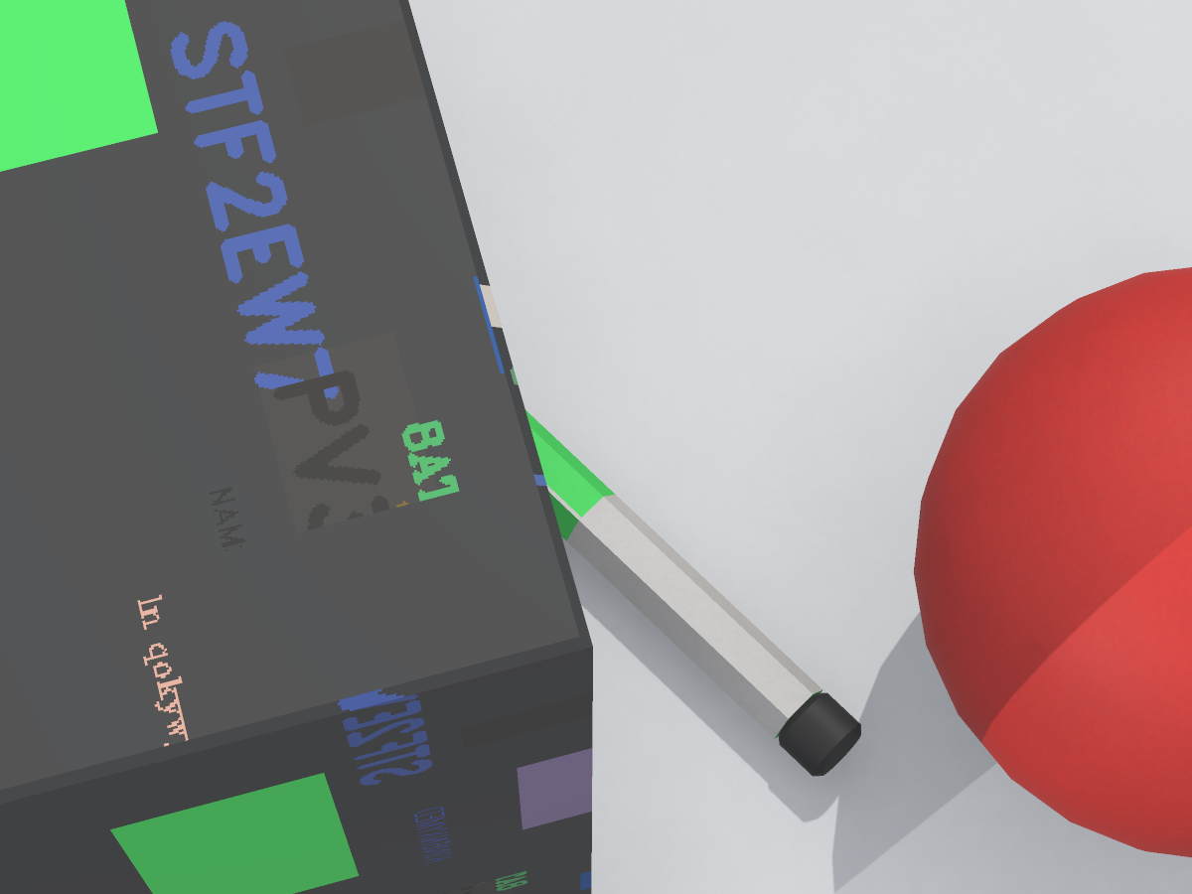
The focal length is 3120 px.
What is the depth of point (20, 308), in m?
0.236
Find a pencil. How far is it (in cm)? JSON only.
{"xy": [693, 613], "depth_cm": 46.2}
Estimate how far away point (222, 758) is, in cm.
22.9
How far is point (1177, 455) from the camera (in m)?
0.401
